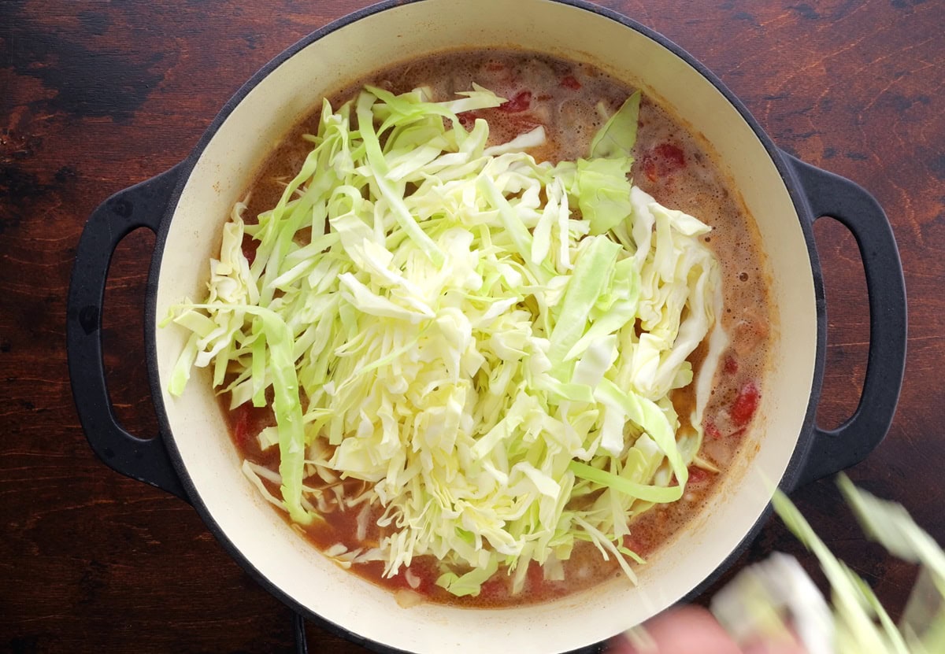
<question>Let me know the depth of the soup broth.</question>
<answer>~0.461 m</answer>
<question>How far off is the spot at (889, 127) from whoever took this picture?</question>
<answer>~0.480 m</answer>
<question>At what distance from the camera does the shredded cabbage at (463, 335) appear?</question>
<answer>~0.408 m</answer>
<question>If you stretched a string from the shredded cabbage at (463, 335) straight to the soup broth at (657, 177), how long would it be?</question>
<answer>~0.121 m</answer>
